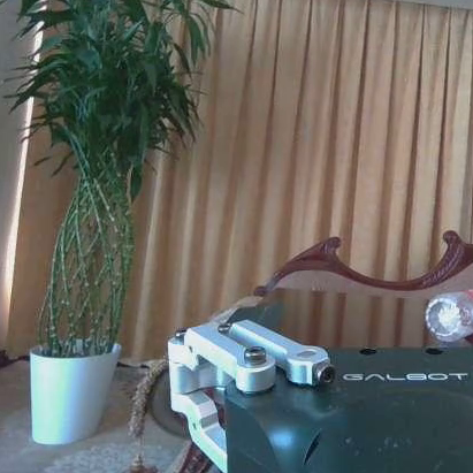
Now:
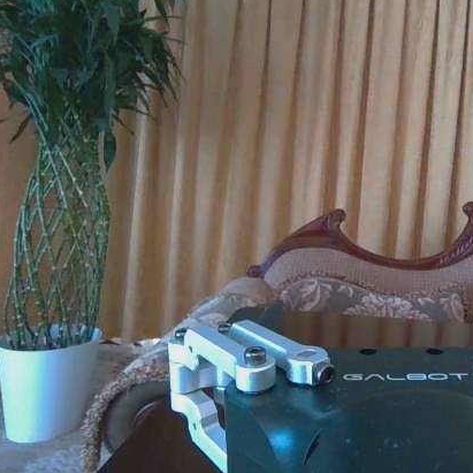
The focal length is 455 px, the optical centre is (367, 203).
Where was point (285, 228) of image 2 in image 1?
[285, 256]
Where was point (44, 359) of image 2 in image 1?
[72, 366]
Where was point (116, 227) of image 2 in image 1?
[137, 252]
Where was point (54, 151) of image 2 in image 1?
[92, 183]
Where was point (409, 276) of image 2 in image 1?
[396, 295]
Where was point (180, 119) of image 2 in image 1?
[193, 158]
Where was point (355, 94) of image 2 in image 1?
[348, 139]
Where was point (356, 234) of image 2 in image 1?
[348, 260]
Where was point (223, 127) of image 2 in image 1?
[232, 166]
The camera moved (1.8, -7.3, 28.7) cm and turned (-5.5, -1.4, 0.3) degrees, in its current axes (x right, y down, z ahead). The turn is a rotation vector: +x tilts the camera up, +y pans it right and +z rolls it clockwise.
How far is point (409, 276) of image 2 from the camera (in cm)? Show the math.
In image 1: (396, 295)
Lens distortion: small
With the camera's turn undone = (396, 295) rotated by (5.5, 1.4, -0.3) degrees = (407, 250)
Parallax in y = 250 - 276 = -26 px
Pixels from centre = 250 - 203 = 47 px
Depth = (focal length * move down - pixels from centre * move ahead) / parallax = (455 * (-7.3) - 47 * 28.7) / (-26) = (-3321.5 - 1348.9) / (-26) = -4670.4 / (-26) = 179.6 cm
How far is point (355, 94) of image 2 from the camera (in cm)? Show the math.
In image 1: (348, 139)
Lens distortion: small
With the camera's turn undone = (348, 139) rotated by (5.5, 1.4, -0.3) degrees = (358, 94)
Parallax in x = 358 - 355 = 3 px, too small to triangulate
Depth by eye ~ 237.3 cm
